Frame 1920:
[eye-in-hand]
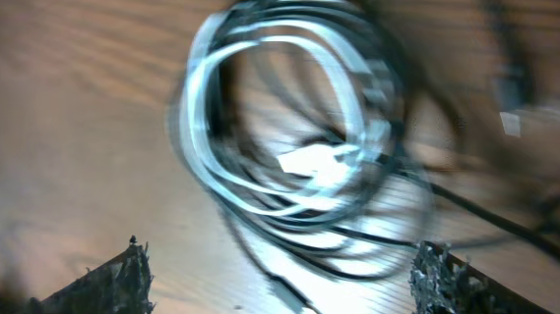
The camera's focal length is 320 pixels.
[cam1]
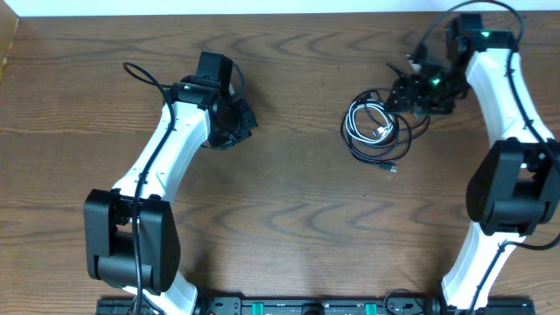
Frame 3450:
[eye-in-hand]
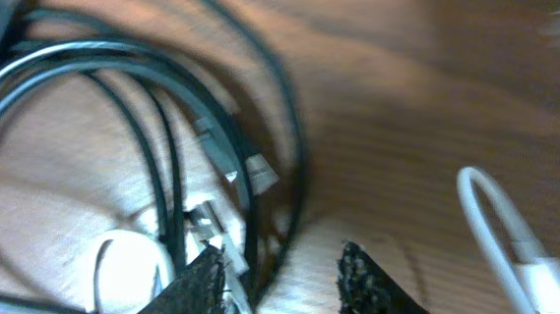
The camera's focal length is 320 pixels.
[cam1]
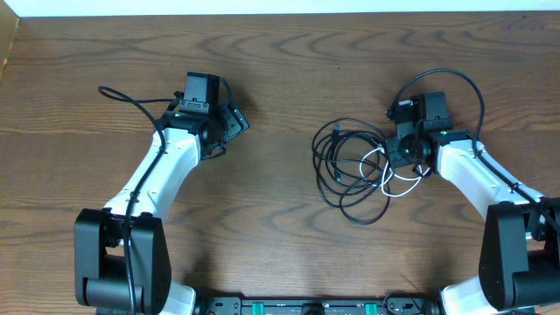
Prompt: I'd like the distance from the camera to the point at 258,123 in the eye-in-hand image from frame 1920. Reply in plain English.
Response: It's about 20.5 centimeters away.

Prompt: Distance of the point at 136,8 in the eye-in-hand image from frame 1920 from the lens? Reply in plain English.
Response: The point at 136,8 in the eye-in-hand image from frame 1920 sits about 21.4 centimeters away.

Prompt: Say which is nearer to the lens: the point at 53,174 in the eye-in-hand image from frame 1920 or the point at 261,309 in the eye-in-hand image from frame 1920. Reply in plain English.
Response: The point at 261,309 in the eye-in-hand image from frame 1920 is in front.

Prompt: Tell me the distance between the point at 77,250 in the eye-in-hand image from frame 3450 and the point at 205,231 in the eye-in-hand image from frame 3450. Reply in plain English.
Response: My estimate is 5.7 centimeters.

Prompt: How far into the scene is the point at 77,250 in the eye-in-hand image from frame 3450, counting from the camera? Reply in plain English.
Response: 13.1 centimeters from the camera.

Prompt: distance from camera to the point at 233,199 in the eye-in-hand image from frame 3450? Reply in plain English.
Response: 12.6 centimeters from the camera.

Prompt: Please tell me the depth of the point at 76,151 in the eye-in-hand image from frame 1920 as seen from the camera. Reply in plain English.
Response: 29.4 centimeters.

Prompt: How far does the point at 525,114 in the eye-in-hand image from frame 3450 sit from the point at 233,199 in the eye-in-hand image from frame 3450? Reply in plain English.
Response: Roughly 11.4 centimeters in a straight line.

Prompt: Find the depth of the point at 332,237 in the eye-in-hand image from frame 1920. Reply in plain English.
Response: Roughly 20.9 centimeters.

